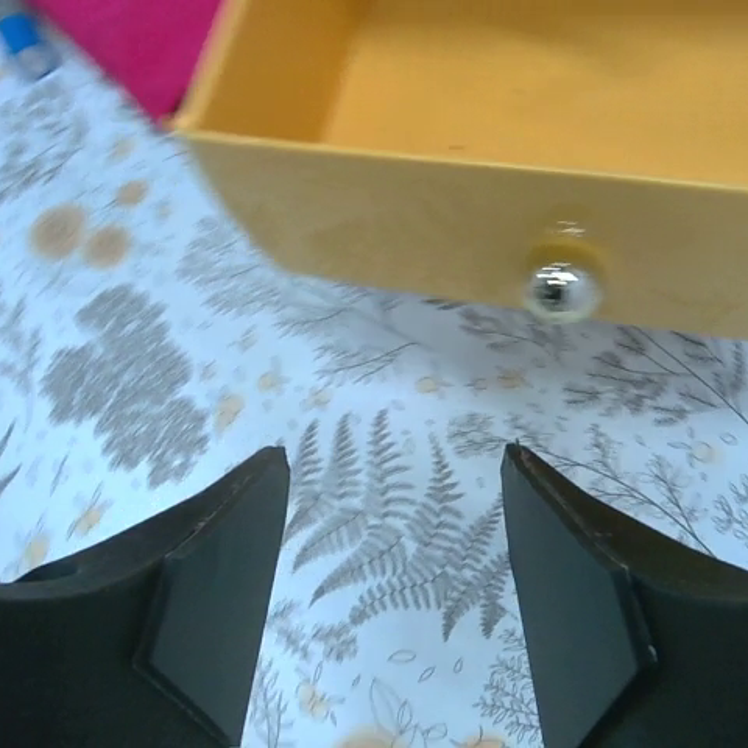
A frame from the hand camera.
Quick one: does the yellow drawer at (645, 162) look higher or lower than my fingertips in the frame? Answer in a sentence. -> The yellow drawer at (645, 162) is higher in the frame.
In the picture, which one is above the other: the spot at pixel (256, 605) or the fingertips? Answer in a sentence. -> In the picture, the fingertips are above the spot at pixel (256, 605).
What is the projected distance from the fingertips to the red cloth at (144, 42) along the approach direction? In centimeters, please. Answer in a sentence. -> The approach-axis offset between the TCP and the red cloth at (144, 42) is 35 centimeters.
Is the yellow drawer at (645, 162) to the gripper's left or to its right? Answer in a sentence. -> Relative to the gripper, the yellow drawer at (645, 162) is on the right.
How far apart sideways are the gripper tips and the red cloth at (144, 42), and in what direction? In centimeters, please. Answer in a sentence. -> In the left-right direction, the red cloth at (144, 42) is displaced from the claw by 17 centimeters left.
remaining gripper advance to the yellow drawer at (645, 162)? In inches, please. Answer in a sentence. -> In the gripper's forward direction, the gap from the tips to the yellow drawer at (645, 162) measures 5 inches.
